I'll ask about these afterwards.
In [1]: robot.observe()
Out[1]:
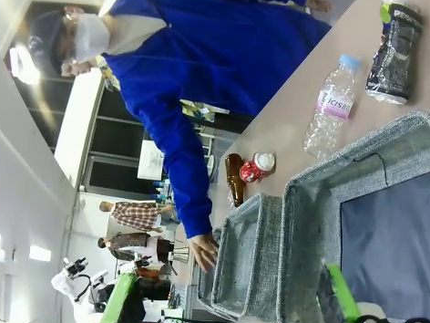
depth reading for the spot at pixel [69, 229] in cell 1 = 5.02 meters
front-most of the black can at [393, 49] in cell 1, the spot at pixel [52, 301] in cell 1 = The black can at [393, 49] in cell 1
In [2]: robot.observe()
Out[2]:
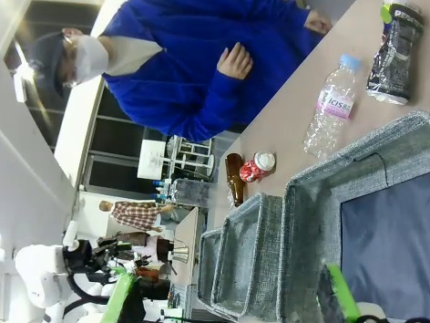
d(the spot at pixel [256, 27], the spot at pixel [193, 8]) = 0.18 meters
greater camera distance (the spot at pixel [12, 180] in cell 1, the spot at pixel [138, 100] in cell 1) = The spot at pixel [12, 180] in cell 1
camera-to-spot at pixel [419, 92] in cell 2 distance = 0.35 meters
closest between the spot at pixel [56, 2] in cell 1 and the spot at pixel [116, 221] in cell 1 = The spot at pixel [56, 2] in cell 1
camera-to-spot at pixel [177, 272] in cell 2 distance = 2.57 meters
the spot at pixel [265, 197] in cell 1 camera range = 0.55 meters
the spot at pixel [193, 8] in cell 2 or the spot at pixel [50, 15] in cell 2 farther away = The spot at pixel [50, 15] in cell 2
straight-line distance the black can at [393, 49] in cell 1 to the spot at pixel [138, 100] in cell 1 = 0.72 meters
